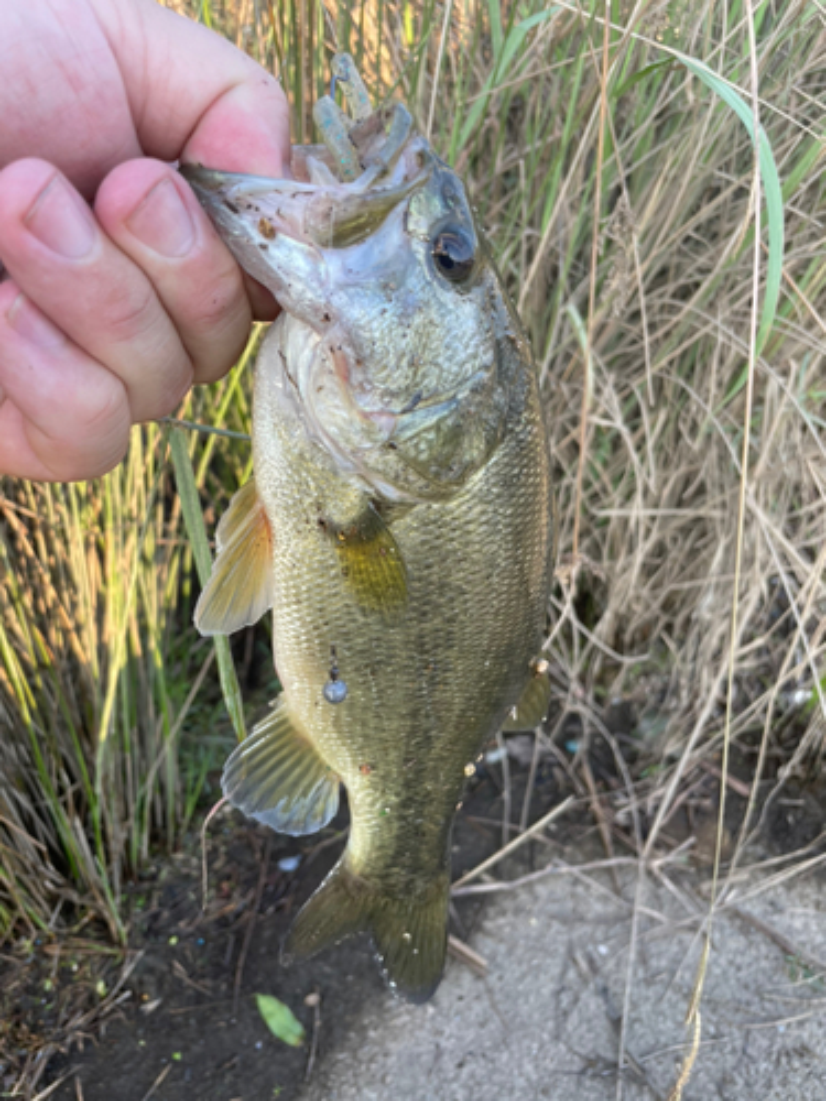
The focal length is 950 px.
Question: The green grass blade seen at (203, 571) is how far from the camera? (Unit: centimeters) Round it.
Answer: 26 cm

